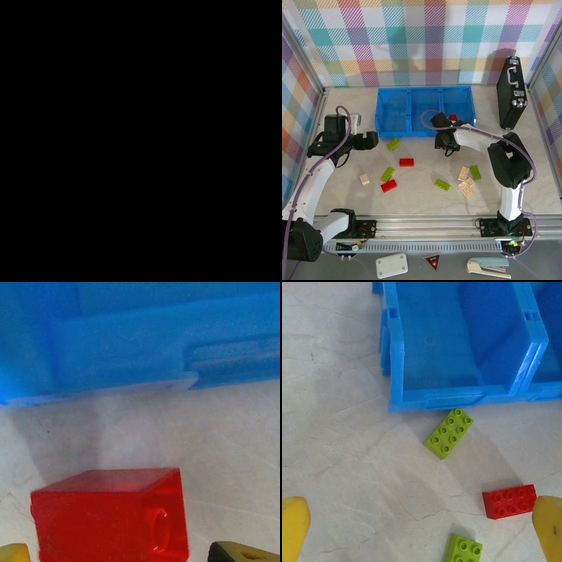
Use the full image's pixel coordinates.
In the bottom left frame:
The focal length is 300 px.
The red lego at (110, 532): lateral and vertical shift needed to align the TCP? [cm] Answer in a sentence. The lateral and vertical move bringing the gripper in line with the red lego at (110, 532) is 0.3 centimetres left and 1.3 centimetres up.
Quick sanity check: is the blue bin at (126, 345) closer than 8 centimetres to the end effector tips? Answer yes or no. yes
